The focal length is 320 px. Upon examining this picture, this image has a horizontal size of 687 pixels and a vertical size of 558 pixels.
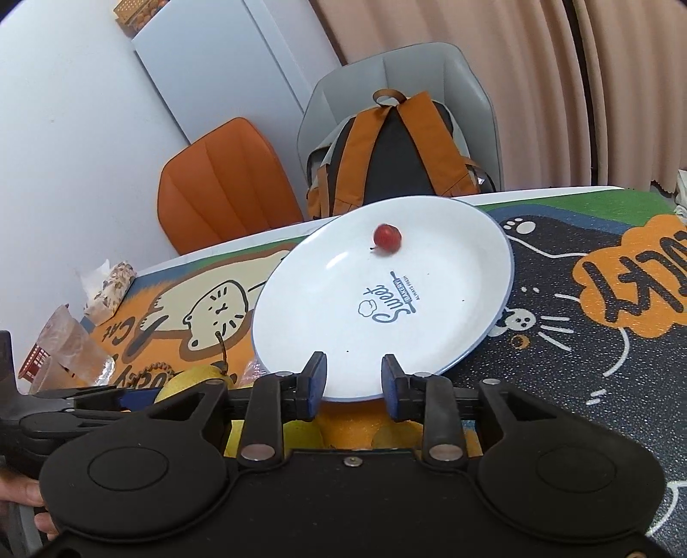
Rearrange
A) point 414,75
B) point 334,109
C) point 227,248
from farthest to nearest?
point 334,109 → point 414,75 → point 227,248

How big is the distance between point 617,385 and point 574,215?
0.579ft

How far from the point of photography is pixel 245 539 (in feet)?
0.11

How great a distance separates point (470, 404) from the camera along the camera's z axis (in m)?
0.09

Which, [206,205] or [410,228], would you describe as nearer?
[410,228]

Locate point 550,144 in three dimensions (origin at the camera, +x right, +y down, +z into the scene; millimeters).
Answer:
(882, -619, 1130)

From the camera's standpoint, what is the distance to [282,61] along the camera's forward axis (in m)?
0.78

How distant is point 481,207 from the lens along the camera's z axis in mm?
312

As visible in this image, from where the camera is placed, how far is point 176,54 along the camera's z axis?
2.527ft

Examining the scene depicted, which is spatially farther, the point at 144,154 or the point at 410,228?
the point at 144,154

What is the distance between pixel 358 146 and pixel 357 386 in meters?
0.53

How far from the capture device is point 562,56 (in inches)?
31.97

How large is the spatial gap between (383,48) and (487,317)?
132.8cm

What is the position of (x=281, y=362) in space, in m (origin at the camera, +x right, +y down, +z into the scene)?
(-0.051, 0.057, 0.223)

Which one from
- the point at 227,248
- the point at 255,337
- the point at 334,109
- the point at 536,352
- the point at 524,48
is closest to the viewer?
the point at 536,352

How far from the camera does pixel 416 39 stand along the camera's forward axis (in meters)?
1.00

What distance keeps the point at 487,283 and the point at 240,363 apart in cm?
22.8

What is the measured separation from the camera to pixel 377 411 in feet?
0.66

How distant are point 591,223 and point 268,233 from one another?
42.0 cm

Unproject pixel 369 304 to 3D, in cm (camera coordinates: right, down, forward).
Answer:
(1.4, 1.8, 26.7)

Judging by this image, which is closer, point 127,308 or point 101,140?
point 127,308

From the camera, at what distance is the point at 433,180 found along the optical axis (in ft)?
1.72

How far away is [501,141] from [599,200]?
1.16 meters
